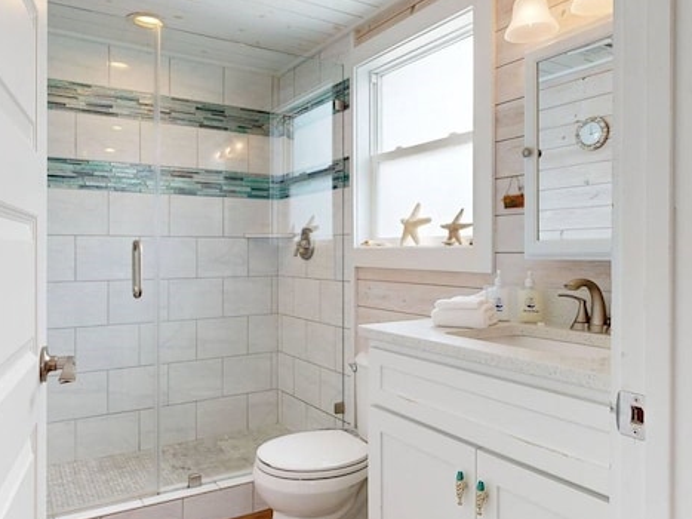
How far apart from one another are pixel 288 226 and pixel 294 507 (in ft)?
5.40

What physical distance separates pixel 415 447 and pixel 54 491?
1.77 metres

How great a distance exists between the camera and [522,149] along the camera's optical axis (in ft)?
5.73

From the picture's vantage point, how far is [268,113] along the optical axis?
3.13m

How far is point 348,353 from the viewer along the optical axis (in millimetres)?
2527

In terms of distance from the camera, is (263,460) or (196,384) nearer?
(263,460)

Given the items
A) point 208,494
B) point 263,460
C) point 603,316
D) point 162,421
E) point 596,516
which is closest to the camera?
point 596,516

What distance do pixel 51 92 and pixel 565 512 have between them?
275 centimetres

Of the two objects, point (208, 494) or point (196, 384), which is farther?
point (196, 384)

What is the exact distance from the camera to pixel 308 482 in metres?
1.77

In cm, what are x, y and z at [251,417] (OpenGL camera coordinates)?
(-58, -96, -306)

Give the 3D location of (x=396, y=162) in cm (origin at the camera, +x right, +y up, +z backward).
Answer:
(22, 44, -237)

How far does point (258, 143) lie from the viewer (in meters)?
3.11

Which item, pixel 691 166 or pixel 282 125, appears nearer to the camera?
pixel 691 166

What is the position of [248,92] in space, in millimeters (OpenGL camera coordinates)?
(-598, 1009, -3058)

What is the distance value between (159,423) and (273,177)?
1.59 meters

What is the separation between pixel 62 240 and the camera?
2540 mm

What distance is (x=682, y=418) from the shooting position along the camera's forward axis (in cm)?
67

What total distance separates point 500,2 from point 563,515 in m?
1.61

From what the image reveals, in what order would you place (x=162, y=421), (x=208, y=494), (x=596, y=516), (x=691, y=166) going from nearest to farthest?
(x=691, y=166)
(x=596, y=516)
(x=208, y=494)
(x=162, y=421)

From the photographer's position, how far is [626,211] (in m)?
0.72

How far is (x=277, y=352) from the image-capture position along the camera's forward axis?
312 cm

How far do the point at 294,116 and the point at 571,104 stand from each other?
1.75 meters
